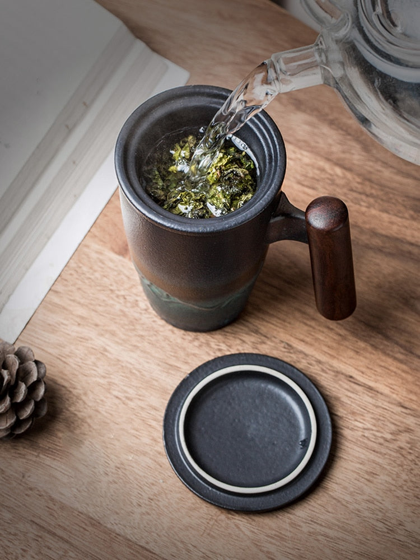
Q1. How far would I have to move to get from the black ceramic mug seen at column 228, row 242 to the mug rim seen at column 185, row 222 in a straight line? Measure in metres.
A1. Approx. 0.025 metres.

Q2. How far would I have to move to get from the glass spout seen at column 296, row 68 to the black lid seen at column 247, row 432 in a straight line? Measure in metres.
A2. Approx. 0.204 metres.

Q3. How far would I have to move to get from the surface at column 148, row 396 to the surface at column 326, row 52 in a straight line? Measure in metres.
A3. Approx. 0.218 metres.

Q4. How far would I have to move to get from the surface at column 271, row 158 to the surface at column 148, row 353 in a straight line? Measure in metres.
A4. Approx. 0.146 metres.

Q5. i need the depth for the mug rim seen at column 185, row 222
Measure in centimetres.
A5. Approx. 53.4 centimetres.

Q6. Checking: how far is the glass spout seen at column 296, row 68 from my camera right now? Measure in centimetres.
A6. Approx. 54.2 centimetres.

